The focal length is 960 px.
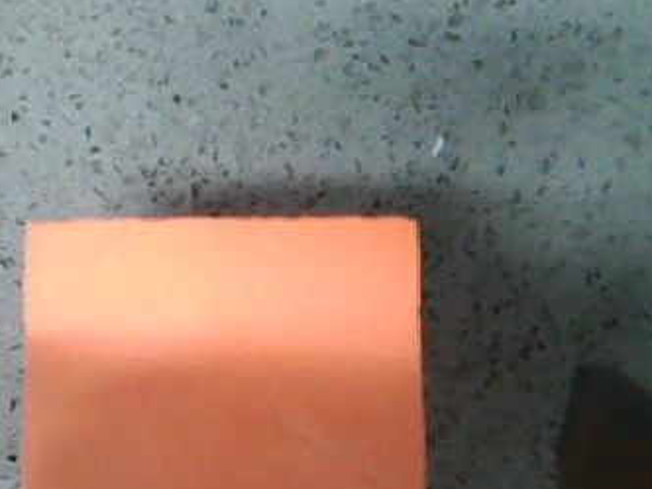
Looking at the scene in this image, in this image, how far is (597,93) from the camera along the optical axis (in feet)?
0.720

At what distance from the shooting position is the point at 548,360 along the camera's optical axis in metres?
0.210

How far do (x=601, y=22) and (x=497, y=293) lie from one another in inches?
2.62

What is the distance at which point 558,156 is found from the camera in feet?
0.710

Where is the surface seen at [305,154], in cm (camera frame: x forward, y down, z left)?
(21.1, -2.0, 0.4)

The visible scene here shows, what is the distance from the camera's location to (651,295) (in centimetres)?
21.4

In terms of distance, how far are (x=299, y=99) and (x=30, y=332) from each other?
0.303 ft

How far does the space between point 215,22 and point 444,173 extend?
0.200ft

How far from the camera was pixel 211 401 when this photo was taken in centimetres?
14.3

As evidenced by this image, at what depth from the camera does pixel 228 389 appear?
0.469 ft

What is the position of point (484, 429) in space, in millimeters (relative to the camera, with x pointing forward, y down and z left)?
(207, 38, -32)

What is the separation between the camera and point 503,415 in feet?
0.681

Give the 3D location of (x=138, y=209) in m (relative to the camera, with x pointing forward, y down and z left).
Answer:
(0.205, -0.008, 0.040)

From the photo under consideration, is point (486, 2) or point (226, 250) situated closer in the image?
point (226, 250)

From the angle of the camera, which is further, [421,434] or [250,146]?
[250,146]

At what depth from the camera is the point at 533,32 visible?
0.722 ft

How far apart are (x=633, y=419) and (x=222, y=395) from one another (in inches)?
2.41

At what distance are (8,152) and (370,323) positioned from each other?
100 millimetres

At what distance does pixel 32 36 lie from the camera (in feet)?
0.683

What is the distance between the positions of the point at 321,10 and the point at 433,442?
9.7cm

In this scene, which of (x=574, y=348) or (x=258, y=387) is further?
(x=574, y=348)
